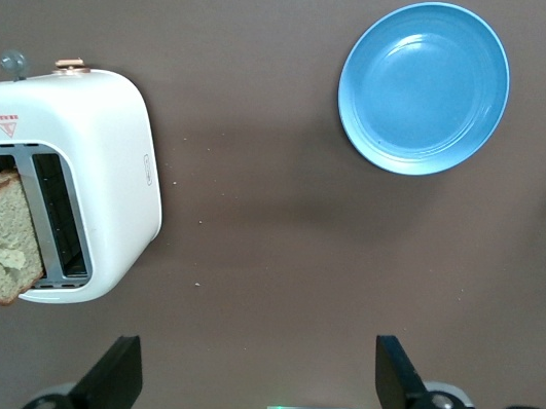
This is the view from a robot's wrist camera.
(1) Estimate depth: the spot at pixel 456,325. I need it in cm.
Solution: 60.3
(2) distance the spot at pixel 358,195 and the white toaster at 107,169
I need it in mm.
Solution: 311
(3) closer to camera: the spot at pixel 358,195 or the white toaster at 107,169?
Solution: white toaster at 107,169
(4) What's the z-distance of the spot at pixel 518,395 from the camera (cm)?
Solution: 64.9
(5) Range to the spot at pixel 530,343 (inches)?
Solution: 24.0
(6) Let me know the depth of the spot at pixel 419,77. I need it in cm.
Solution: 46.8
